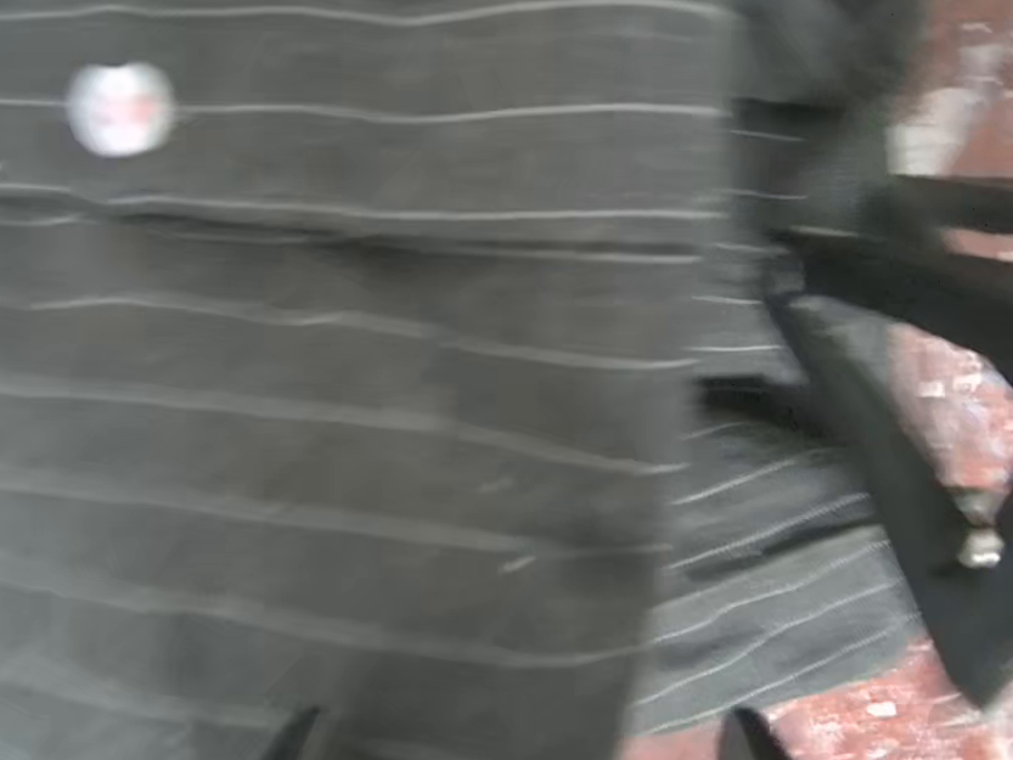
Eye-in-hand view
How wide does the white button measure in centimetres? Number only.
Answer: 1.6
